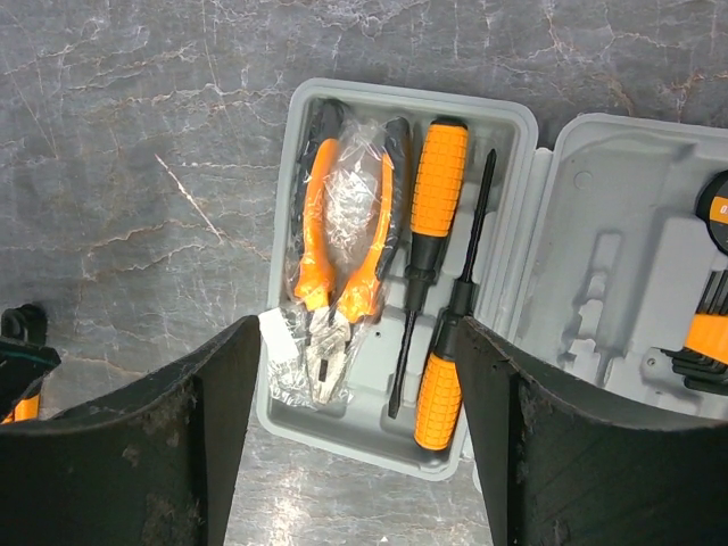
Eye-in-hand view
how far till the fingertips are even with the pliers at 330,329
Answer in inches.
The pliers at 330,329 is 2.0 inches ahead.
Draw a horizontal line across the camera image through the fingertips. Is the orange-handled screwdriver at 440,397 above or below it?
The orange-handled screwdriver at 440,397 appears below the fingertips in the camera image.
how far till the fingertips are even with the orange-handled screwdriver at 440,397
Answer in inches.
The orange-handled screwdriver at 440,397 is 0.7 inches ahead.
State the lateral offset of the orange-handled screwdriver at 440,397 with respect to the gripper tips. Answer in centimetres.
4.4 centimetres to the right, approximately.
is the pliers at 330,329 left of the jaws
Yep
